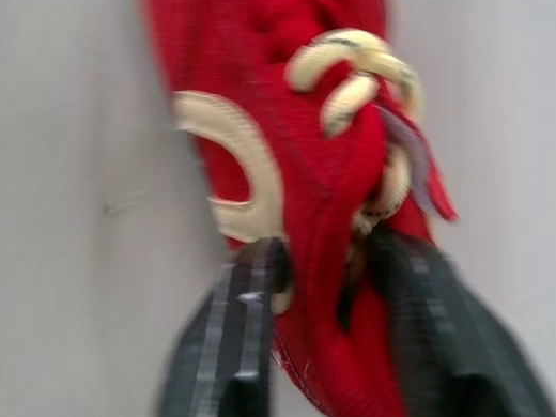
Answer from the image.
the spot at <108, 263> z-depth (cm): 12.3
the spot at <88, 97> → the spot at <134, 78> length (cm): 1.4
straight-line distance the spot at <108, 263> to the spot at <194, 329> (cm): 6.6
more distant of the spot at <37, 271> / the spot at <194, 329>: spot at <37, 271>
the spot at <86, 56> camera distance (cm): 12.3
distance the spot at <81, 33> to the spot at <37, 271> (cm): 7.0
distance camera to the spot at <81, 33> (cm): 12.3
